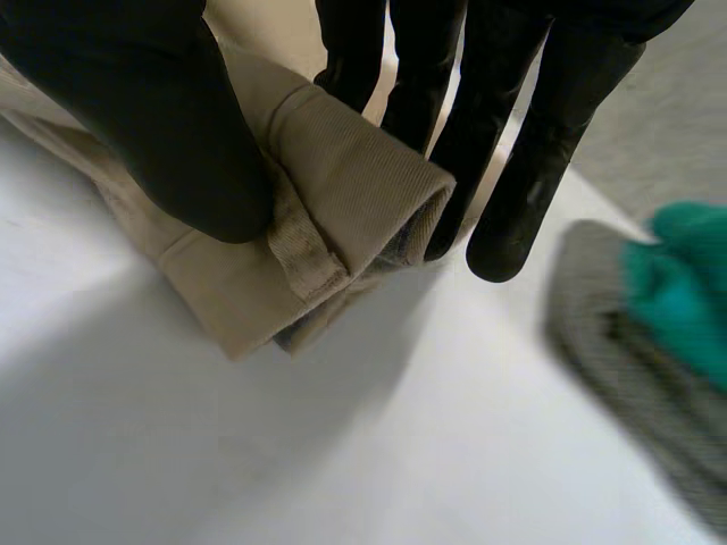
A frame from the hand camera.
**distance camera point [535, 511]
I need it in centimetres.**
18.0 centimetres

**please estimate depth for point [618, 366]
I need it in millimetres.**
228 millimetres

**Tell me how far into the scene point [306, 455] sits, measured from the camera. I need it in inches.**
5.6 inches

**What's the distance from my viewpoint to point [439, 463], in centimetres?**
16.9 centimetres

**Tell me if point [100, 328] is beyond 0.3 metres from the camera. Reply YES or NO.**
NO

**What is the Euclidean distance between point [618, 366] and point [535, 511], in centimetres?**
9.2 centimetres

